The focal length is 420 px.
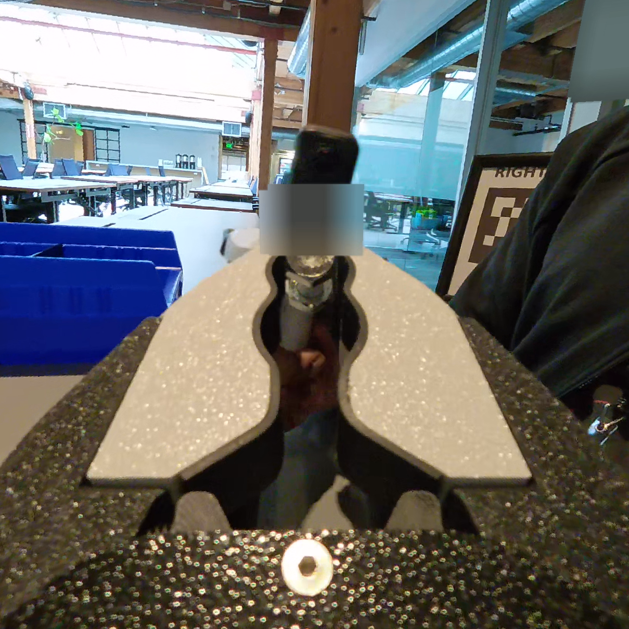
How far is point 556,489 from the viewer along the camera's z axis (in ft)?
0.21

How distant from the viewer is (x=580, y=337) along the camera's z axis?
278 millimetres

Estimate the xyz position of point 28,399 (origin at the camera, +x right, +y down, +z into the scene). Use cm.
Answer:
(-22.2, 6.5, 33.1)

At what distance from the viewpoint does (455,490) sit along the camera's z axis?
65 millimetres

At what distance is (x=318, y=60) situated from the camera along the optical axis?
1610mm

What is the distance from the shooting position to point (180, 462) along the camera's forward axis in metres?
0.07

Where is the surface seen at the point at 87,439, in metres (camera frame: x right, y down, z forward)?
(-0.037, 0.020, 0.070)

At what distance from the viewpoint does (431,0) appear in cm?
350.6

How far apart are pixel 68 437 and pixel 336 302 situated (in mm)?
178

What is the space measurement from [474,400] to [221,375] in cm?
4.8

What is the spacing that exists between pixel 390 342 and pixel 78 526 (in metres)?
0.06

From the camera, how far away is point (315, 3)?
1562mm

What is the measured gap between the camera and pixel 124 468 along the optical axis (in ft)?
0.22

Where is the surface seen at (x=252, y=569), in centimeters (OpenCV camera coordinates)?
(-0.7, 3.0, 5.2)

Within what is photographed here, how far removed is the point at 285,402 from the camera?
0.854 ft
